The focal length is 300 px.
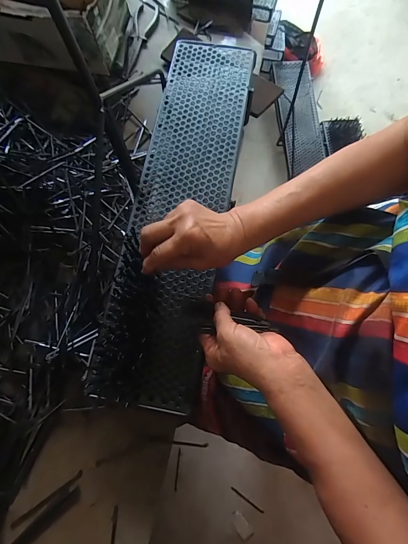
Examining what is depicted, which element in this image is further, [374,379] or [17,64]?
[17,64]

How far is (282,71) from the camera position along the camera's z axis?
1.15 m

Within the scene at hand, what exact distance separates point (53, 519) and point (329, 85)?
1632mm

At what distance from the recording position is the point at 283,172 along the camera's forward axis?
122.9 cm

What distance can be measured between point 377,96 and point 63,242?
4.636ft

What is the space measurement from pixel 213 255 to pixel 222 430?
12.27 inches

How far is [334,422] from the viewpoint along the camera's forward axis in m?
0.28

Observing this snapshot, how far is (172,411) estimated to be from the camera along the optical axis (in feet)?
1.22

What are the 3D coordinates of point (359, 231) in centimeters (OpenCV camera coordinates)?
(18.4, -4.8, 35.2)

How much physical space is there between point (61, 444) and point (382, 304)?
46.5 cm

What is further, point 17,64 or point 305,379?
point 17,64

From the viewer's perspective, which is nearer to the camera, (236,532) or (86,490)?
(86,490)

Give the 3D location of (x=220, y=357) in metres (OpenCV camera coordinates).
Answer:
(0.018, 0.092, 0.323)

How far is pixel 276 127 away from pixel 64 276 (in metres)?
0.99

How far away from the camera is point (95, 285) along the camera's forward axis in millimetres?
490

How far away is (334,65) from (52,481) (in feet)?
5.41

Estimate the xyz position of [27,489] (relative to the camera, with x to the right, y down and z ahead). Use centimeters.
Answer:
(-25.3, 31.1, 42.6)

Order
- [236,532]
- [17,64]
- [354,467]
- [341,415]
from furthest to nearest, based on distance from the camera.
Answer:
[236,532] > [17,64] > [341,415] > [354,467]

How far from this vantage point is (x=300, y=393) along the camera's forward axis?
0.932 ft

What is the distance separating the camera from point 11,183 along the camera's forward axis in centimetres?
48.4

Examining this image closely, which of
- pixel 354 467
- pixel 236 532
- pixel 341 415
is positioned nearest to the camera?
pixel 354 467

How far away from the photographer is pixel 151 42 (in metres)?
0.64

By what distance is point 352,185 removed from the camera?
329 millimetres
